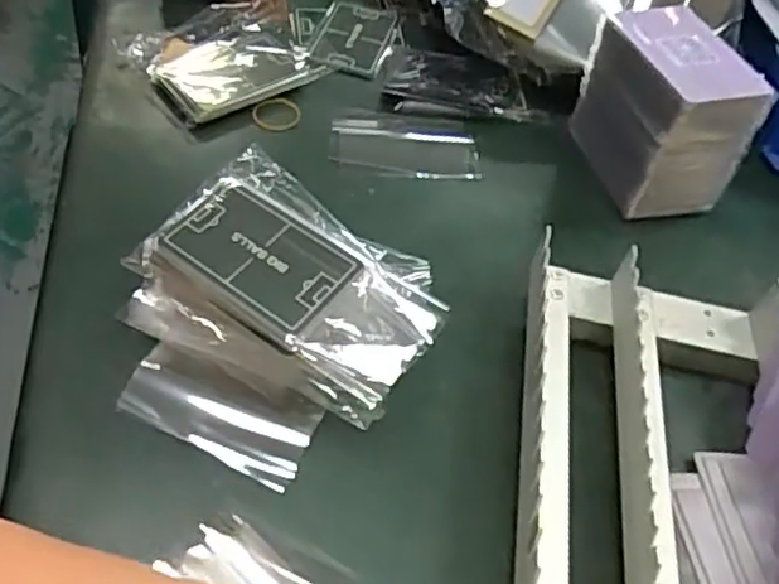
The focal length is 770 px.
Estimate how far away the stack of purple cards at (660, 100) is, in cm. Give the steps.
Opposite edges: (672, 6), (672, 216)
Actual size: about 12.7 cm
Apparent size = 216 - 6 = 210 px
Depth = focal length * actual size / apparent size = 770 * 12.7 / 210 = 46.6 cm
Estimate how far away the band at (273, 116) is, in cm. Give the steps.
Opposite edges: (250, 114), (301, 114)
Actual size: about 3.4 cm
Apparent size = 301 - 250 = 51 px
Depth = focal length * actual size / apparent size = 770 * 3.4 / 51 = 51.3 cm
